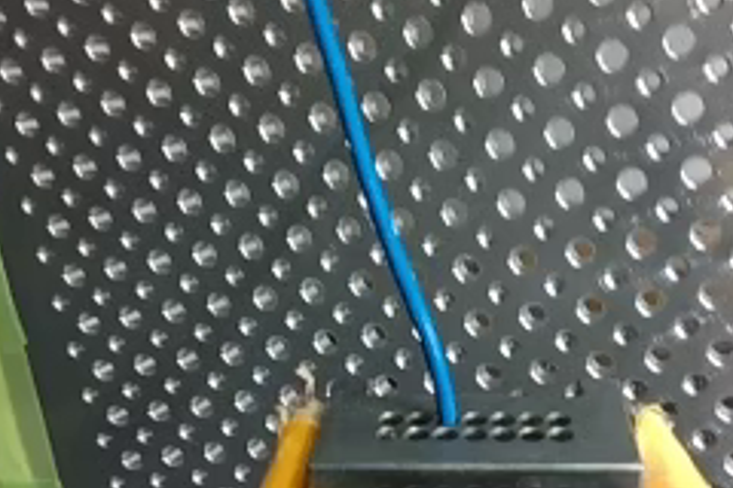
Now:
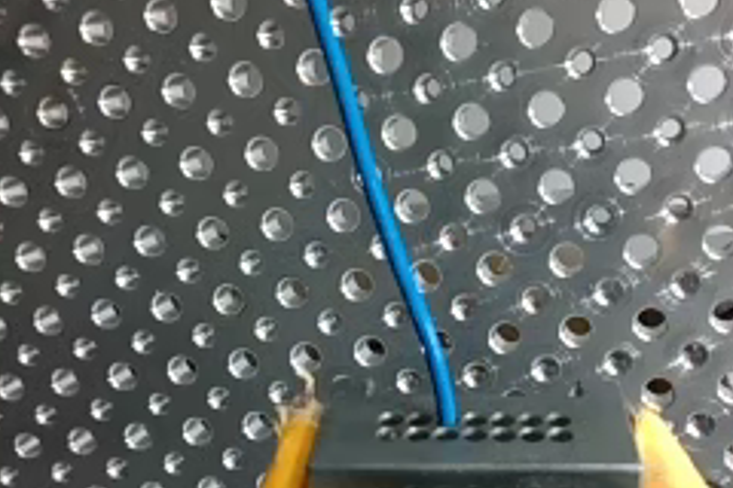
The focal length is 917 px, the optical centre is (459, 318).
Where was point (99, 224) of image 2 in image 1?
[383, 316]
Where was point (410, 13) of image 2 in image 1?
[653, 148]
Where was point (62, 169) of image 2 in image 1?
[354, 273]
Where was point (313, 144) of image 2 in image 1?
[566, 253]
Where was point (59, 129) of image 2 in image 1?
[353, 242]
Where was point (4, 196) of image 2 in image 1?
[304, 295]
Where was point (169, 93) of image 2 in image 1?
[445, 213]
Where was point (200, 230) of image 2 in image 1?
[467, 321]
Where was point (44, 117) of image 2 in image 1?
[340, 233]
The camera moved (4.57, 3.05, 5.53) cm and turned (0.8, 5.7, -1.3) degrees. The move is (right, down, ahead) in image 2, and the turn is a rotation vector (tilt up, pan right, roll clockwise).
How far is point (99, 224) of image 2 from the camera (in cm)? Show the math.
Match in image 1: (383, 316)
Lens distortion: small
Without the rotation = (383, 316) rotated by (-0.8, -5.7, 1.3) degrees = (290, 326)
Parallax in x = 290 - 99 = 191 px
Pixels from centre = 290 - 459 = -169 px
Depth = (focal length * move right - pixels from centre * move ahead) / parallax = (917 * 4.57 - (-169) * 5.53) / 191 = (4190.69 - (-934.57)) / 191 = 5125.26 / 191 = 26.8 cm
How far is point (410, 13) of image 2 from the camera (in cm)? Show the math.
Match in image 1: (653, 148)
Lens distortion: small
Without the rotation = (653, 148) rotated by (-0.8, -5.7, 1.3) degrees = (563, 167)
Parallax in y = 167 - 13 = 154 px
Pixels from centre = 167 - 318 = -151 px
Depth = (focal length * move down - pixels from centre * move ahead) / parallax = (917 * 3.05 - (-151) * 5.53) / 154 = (2796.85 - (-835.03)) / 154 = 3631.88 / 154 = 23.6 cm
